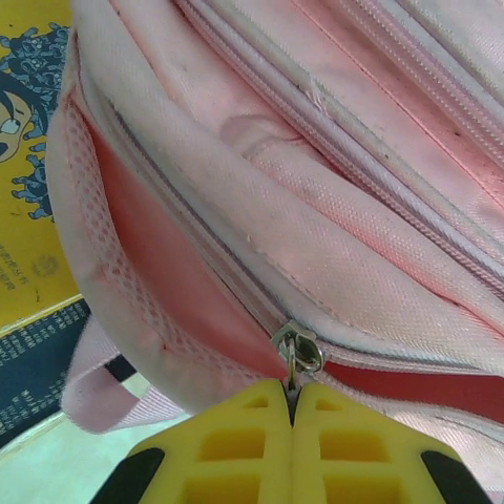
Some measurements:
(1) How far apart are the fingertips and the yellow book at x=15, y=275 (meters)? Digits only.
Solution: 0.143
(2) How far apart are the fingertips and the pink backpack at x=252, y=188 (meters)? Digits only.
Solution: 0.050
